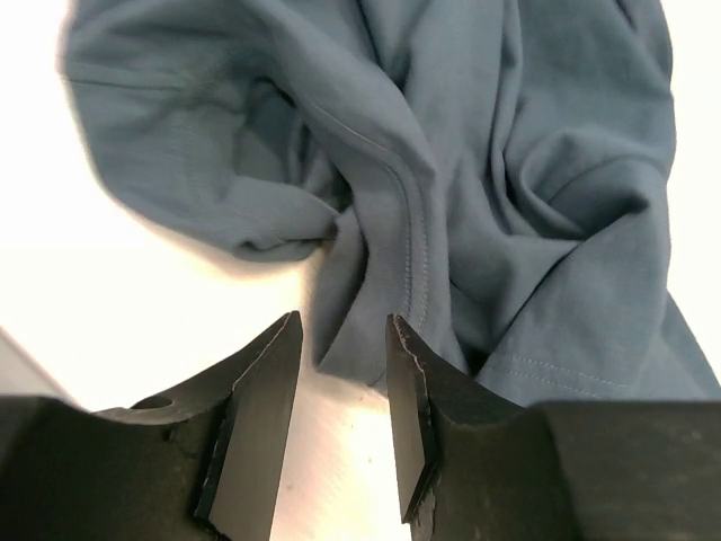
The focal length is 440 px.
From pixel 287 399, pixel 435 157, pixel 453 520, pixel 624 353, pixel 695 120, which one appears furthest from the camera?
pixel 695 120

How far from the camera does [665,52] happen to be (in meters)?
0.224

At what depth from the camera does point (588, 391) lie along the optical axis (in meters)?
0.166

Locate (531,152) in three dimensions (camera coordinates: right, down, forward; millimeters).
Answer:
(78, -57, 201)

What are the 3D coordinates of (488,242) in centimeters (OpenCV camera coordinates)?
(5.2, -1.4, 18.1)

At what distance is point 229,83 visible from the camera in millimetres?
194

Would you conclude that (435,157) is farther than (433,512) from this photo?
Yes

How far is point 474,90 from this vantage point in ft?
0.661

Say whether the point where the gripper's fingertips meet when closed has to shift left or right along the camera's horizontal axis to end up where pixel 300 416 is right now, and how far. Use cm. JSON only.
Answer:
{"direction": "left", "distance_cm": 2.1}

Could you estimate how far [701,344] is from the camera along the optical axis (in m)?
0.233

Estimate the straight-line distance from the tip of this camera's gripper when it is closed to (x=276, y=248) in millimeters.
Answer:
61

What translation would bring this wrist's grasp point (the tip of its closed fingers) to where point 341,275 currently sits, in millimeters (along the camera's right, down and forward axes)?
(-2, -17, 49)

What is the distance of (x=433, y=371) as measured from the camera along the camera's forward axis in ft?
0.317

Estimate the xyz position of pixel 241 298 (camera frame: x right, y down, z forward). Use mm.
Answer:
(-56, 10, 207)

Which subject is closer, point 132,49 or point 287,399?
point 287,399

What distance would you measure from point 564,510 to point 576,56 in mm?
241

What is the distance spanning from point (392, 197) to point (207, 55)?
0.320 feet

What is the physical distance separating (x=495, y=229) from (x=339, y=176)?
0.237 feet

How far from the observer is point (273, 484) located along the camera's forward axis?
4.20 inches

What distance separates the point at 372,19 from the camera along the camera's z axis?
7.40 inches

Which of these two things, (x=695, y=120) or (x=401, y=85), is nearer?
(x=401, y=85)

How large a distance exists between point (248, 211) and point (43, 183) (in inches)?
4.17

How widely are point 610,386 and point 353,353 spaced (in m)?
0.101

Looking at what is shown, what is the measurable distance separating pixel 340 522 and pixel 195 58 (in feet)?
0.689

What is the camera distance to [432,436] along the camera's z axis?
0.217ft

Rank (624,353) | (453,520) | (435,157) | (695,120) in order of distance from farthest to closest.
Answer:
(695,120), (435,157), (624,353), (453,520)

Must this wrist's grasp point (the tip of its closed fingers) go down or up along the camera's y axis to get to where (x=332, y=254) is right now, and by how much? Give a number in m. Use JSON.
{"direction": "up", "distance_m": 0.027}
